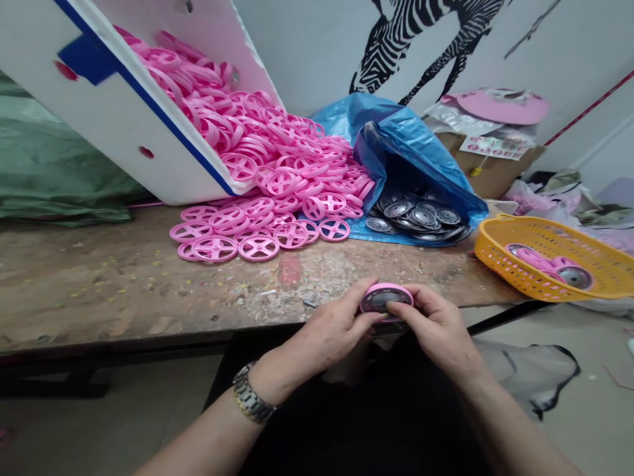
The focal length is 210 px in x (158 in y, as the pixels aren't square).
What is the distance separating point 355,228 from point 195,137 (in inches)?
13.07

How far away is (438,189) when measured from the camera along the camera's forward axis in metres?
0.497

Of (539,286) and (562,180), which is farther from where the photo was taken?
(562,180)

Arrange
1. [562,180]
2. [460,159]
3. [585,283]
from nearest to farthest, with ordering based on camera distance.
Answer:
[585,283] → [460,159] → [562,180]

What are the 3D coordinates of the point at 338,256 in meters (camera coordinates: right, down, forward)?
(0.042, 0.046, 0.389)

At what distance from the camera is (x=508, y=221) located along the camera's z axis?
1.287 ft

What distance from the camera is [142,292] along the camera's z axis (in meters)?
0.318

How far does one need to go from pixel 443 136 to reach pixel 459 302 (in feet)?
3.380

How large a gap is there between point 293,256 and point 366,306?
184mm

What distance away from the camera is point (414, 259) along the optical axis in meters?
0.388

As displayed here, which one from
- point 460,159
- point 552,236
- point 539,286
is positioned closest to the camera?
point 539,286

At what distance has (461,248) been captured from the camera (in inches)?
16.77

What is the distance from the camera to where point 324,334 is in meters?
0.204

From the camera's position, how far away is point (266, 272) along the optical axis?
35.2 cm

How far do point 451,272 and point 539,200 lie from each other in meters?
1.142

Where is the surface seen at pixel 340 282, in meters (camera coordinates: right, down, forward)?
(0.038, 0.095, 0.335)

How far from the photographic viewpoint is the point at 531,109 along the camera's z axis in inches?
30.85

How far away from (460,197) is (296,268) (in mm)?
393

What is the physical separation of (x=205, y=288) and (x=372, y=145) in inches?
17.21

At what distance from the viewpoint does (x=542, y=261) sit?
346mm

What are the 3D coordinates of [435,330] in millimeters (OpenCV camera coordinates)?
(120, 124, 197)

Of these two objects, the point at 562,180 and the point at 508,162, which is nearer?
the point at 508,162

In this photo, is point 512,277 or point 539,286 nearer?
point 539,286
